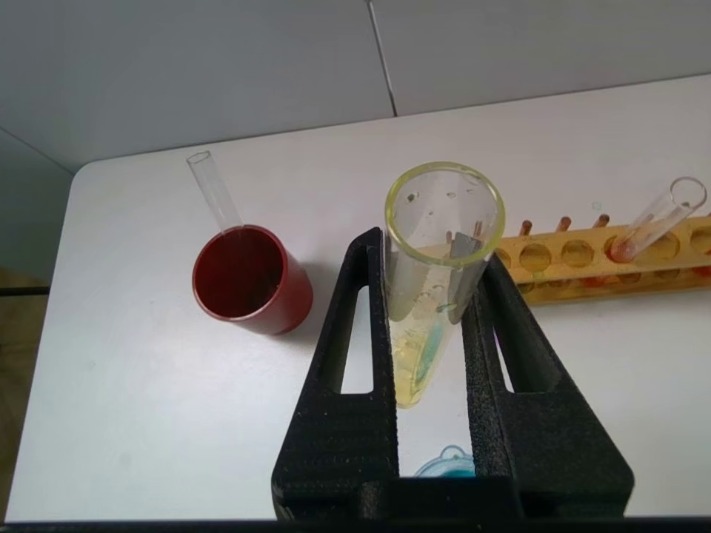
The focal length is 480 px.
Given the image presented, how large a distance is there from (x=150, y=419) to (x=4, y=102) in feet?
1.123

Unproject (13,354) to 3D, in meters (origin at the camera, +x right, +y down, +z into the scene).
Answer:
(-1.017, 0.261, 1.471)

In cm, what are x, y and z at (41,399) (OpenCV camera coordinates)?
(-31.8, 13.5, 50.1)

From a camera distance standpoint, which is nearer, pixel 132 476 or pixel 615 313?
pixel 615 313

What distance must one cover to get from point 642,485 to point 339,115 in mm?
439

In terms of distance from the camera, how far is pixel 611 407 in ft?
1.250

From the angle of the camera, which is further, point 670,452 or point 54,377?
point 54,377

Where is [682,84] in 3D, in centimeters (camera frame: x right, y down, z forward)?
(32.8, -18.3, 45.6)

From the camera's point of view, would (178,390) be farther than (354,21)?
Yes

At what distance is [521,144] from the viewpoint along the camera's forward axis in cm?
47.5

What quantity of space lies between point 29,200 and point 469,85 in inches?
24.63

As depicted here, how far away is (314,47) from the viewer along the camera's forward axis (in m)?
0.418

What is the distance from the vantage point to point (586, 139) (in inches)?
18.16

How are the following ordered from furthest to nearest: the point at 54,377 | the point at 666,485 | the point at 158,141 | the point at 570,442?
1. the point at 158,141
2. the point at 54,377
3. the point at 666,485
4. the point at 570,442

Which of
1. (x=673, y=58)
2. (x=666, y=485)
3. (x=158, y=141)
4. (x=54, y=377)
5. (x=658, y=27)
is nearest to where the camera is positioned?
(x=666, y=485)

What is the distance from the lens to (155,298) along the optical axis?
1.677 feet

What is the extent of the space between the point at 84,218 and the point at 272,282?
25.4cm

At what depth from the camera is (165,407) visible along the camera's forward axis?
0.468m

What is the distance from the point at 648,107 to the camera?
457 millimetres

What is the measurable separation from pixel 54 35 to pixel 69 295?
0.267 m

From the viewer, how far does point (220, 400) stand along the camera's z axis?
1.502 ft

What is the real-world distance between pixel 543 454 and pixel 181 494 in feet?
1.464

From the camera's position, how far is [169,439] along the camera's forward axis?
456mm
